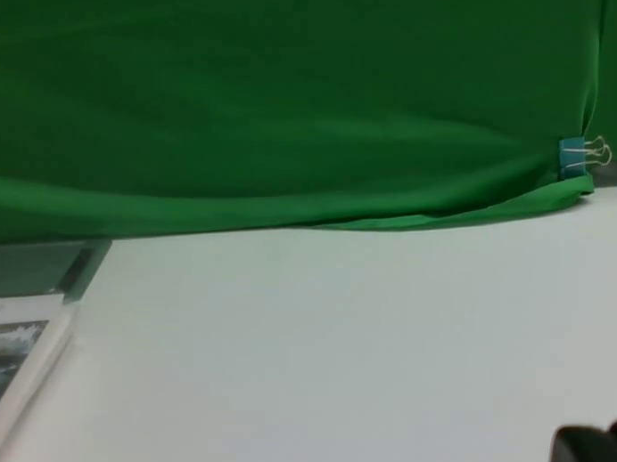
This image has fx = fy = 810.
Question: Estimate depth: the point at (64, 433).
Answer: 37.1 cm

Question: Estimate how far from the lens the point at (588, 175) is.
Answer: 59.6 cm

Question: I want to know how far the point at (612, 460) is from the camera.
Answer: 10.4 cm

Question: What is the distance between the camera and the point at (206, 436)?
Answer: 36.4 cm

